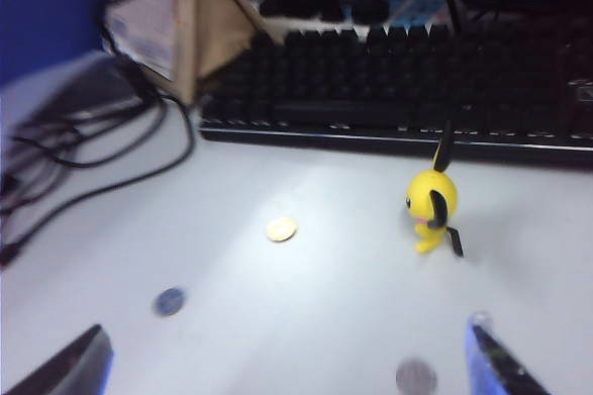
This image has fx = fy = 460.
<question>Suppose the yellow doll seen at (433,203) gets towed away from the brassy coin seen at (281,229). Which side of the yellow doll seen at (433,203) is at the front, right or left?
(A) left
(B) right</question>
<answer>(B) right</answer>
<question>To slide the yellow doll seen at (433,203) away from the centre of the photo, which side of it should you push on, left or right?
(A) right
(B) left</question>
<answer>(B) left</answer>
